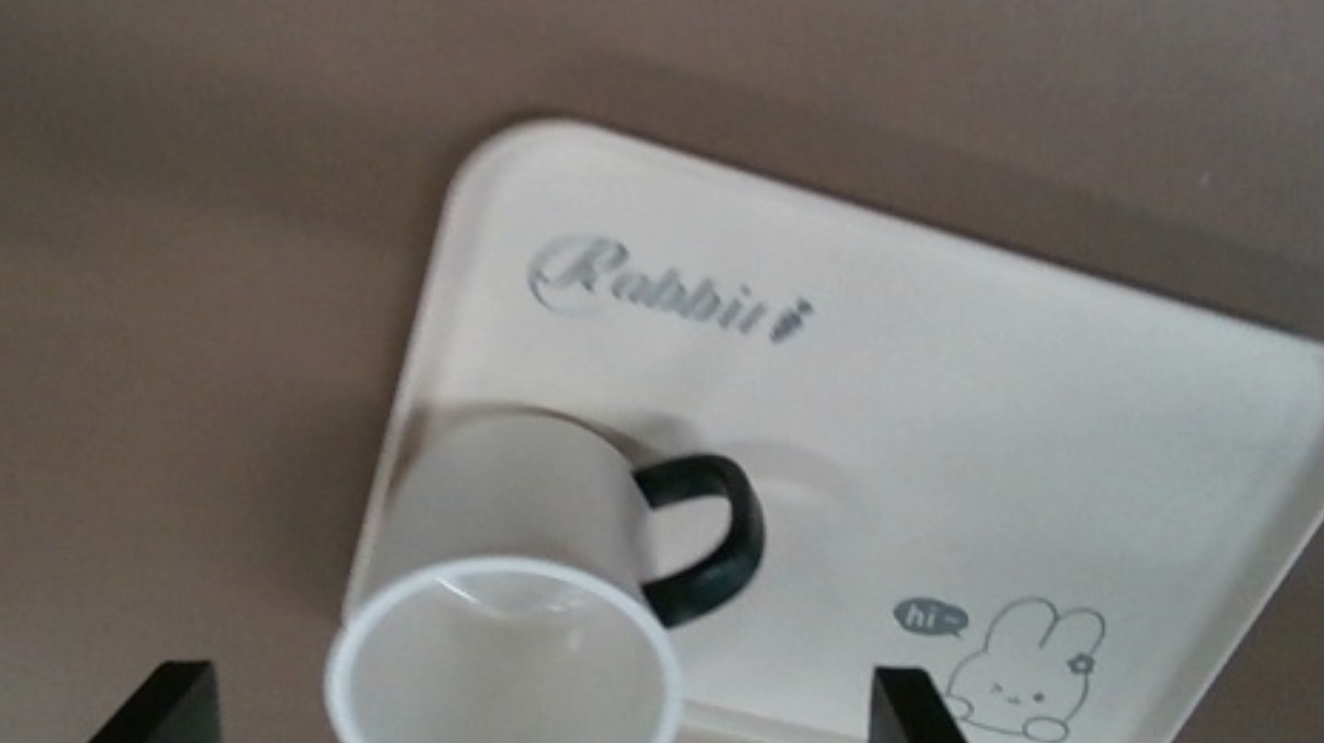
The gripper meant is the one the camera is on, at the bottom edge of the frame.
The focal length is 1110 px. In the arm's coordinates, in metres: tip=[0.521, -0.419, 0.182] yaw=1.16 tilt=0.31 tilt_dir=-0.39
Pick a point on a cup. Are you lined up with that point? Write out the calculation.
Cup: at (522, 610)
Going straight down, the gripper lands at: (571, 270)
Offset right in the picture ~ -0.023 m
Offset up in the picture ~ -0.131 m
Picture right, in the arm's axes = (cos(yaw), sin(yaw)) = (cos(1.16), sin(1.16)) = (0.399, 0.917)
Picture up, in the arm's axes = (-sin(yaw), cos(yaw)) = (-0.917, 0.399)
Move = offset right * picture right + offset up * picture up = -0.023 * (0.399, 0.917) + (-0.131) * (-0.917, 0.399) = (0.111, -0.073) m
Target = tip + move = (0.521, -0.419) + (0.111, -0.073) = (0.632, -0.492) m
Length of the move = sqrt(0.111**2 + (-0.073)**2) = 0.133 m
Lined up (within 0.02 m)? 0.133 >= 0.02, so no
